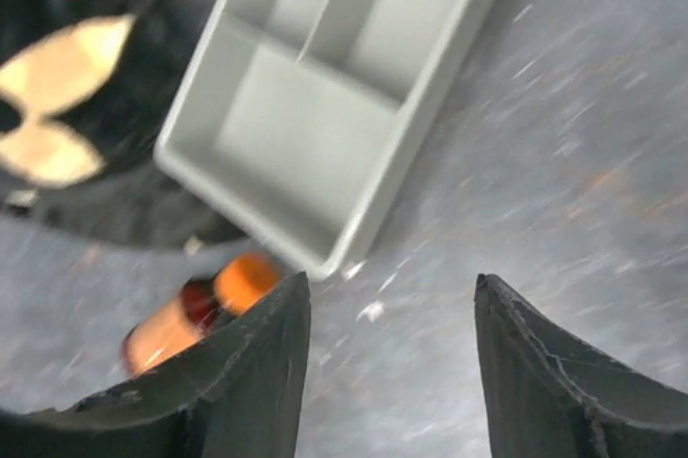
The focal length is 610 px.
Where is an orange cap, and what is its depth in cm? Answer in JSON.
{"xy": [245, 279], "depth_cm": 32.1}
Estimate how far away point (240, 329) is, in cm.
10.4
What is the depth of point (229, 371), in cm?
8.5
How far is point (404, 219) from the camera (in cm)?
31.0
